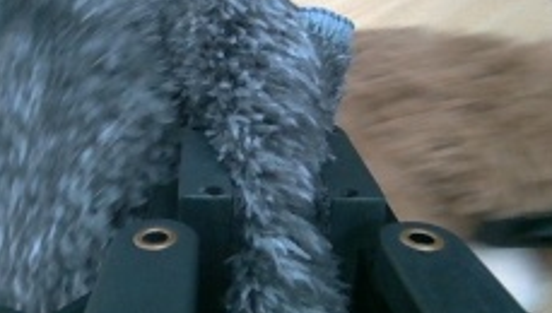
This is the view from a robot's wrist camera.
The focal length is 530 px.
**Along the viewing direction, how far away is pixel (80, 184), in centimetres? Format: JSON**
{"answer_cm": 10.1}

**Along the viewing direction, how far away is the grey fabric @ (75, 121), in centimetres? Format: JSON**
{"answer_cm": 11.1}

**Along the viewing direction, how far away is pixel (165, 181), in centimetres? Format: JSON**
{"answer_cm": 10.1}

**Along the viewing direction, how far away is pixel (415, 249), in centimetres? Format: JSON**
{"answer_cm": 7.6}

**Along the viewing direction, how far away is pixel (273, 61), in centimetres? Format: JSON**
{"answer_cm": 9.9}

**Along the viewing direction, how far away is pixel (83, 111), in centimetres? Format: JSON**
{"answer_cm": 11.2}

